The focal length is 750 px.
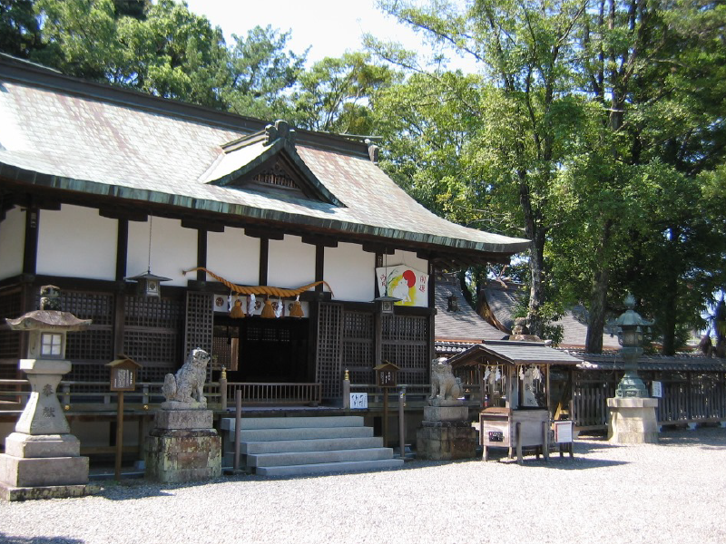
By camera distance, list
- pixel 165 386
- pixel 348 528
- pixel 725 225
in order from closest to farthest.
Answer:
pixel 348 528 → pixel 165 386 → pixel 725 225

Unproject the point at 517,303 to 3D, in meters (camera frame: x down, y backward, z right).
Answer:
(1.55, -37.12, 7.68)

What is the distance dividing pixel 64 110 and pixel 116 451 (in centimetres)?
749

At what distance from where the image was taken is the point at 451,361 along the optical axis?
50.5 feet

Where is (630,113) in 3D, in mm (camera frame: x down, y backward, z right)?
(-4808, -22703, 8114)

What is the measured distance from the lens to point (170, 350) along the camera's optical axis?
14008 mm

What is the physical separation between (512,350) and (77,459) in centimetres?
820

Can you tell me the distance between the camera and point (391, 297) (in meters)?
16.4

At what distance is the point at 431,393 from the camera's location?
14.9 m

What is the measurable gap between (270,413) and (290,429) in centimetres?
57

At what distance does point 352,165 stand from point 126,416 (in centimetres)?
994

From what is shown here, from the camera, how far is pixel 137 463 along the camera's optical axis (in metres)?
12.4

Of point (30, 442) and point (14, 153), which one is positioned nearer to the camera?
point (30, 442)

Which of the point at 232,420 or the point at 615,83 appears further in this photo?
the point at 615,83

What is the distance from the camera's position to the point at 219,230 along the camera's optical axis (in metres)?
14.6

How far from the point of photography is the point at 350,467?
13.0m

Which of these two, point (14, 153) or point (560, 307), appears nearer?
point (14, 153)

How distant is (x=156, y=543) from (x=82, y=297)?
6.74m

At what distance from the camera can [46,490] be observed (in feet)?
31.5

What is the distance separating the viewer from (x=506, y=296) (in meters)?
40.1

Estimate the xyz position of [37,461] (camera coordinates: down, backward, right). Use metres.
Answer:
(2.45, -9.70, -4.22)

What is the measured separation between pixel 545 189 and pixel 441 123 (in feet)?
17.0

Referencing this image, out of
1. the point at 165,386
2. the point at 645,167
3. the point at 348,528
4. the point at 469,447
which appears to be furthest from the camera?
the point at 645,167
